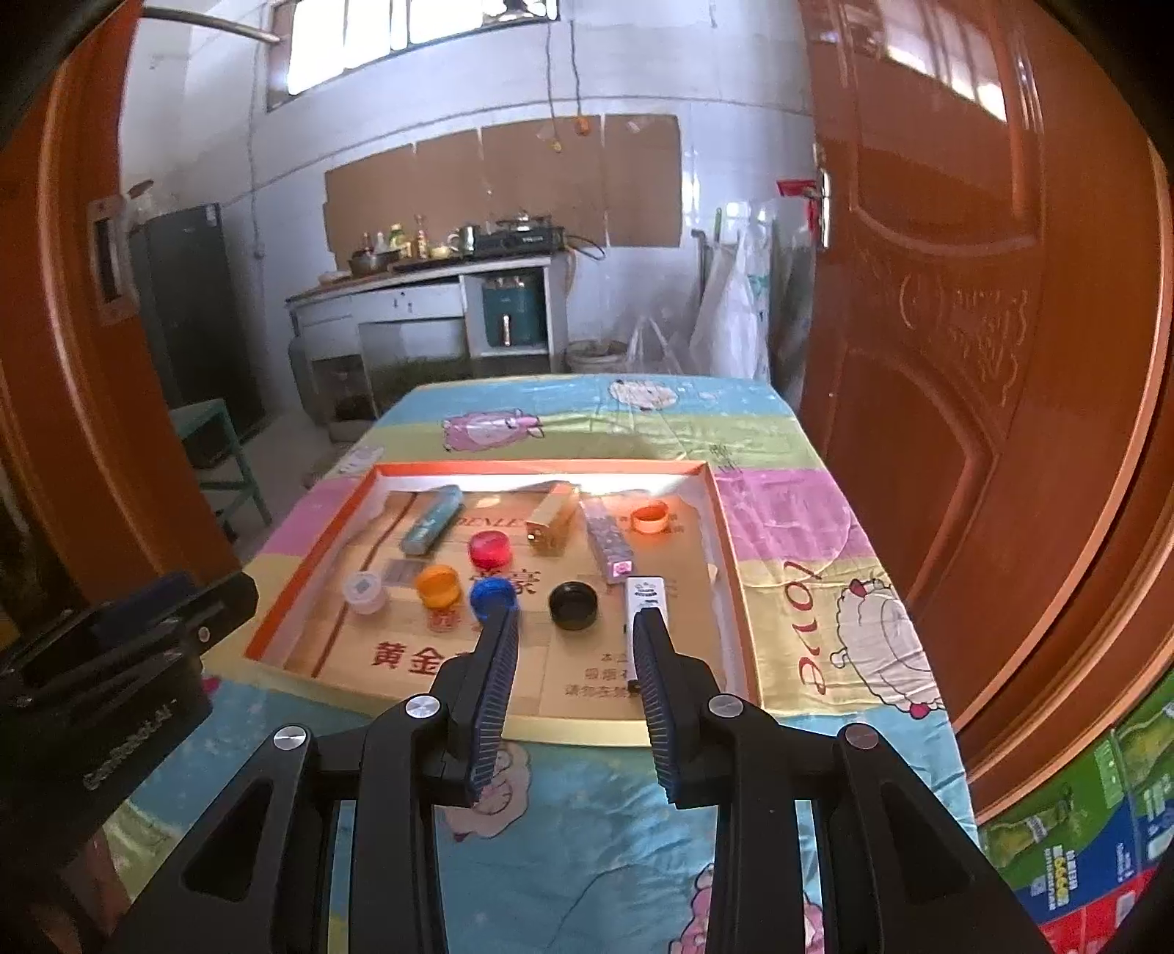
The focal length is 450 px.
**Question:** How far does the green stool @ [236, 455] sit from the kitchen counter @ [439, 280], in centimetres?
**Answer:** 100.7 centimetres

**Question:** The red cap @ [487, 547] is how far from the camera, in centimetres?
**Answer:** 31.0 centimetres

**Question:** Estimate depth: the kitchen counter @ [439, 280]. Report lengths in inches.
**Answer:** 59.8 inches

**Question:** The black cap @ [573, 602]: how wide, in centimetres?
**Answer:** 3.0 centimetres

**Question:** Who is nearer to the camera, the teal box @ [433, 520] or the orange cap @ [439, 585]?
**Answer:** the orange cap

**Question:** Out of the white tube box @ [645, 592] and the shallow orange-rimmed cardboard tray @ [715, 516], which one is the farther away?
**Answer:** the shallow orange-rimmed cardboard tray

